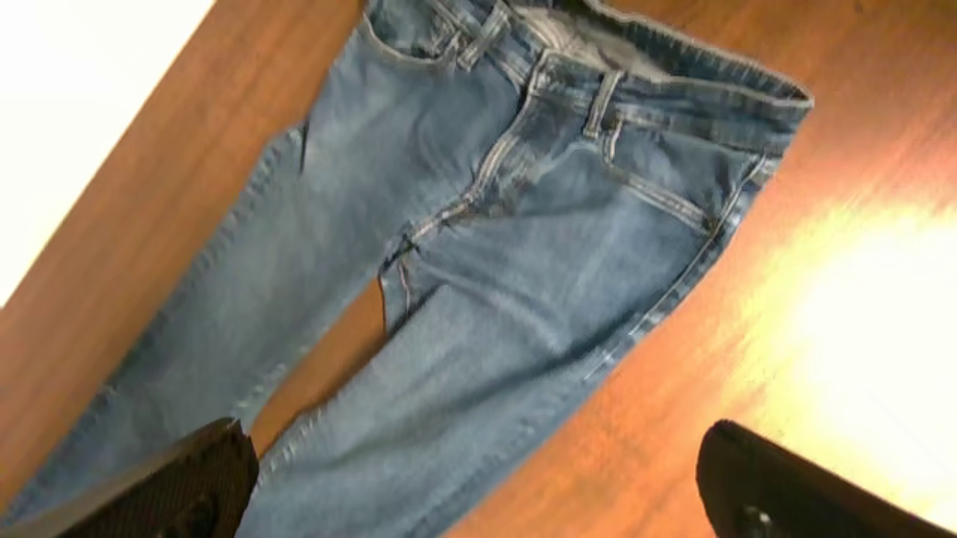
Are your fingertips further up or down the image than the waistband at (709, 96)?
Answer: down
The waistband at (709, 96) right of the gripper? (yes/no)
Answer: yes
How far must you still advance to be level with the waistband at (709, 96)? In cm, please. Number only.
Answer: 32.1
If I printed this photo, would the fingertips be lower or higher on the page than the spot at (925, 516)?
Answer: higher
